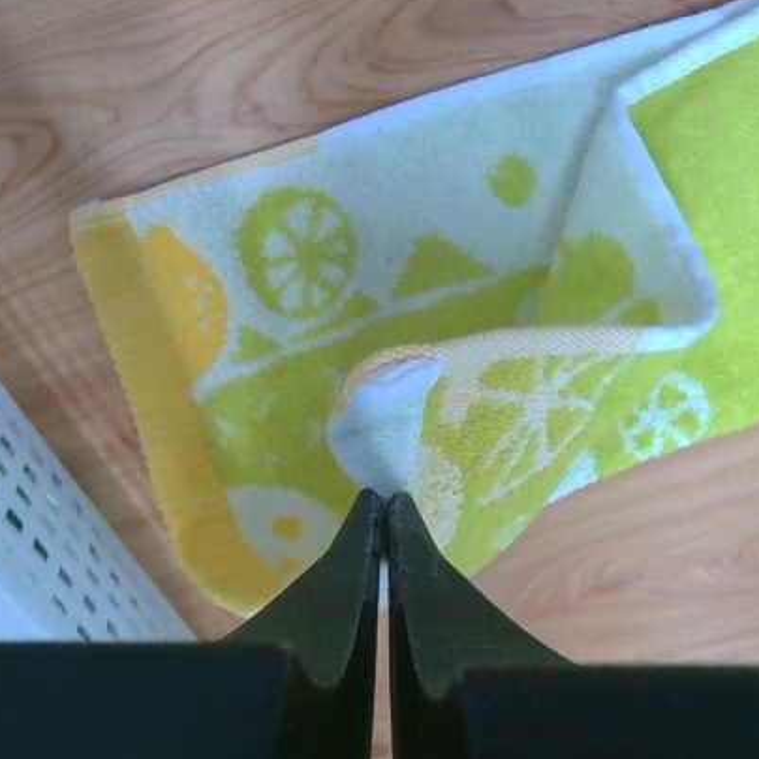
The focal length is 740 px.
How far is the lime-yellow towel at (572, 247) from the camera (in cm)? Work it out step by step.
True span ≈ 12.5 cm
Endpoints: (514, 69), (641, 458)
Span in pixels = √((641 - 514)² + (458 - 69)²) = 409 px
Depth = focal length · true span / span in pixels = 740 · 12.5 / 409 = 22.6 cm
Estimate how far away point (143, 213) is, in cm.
20.8
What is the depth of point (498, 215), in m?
0.213
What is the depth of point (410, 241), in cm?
21.5
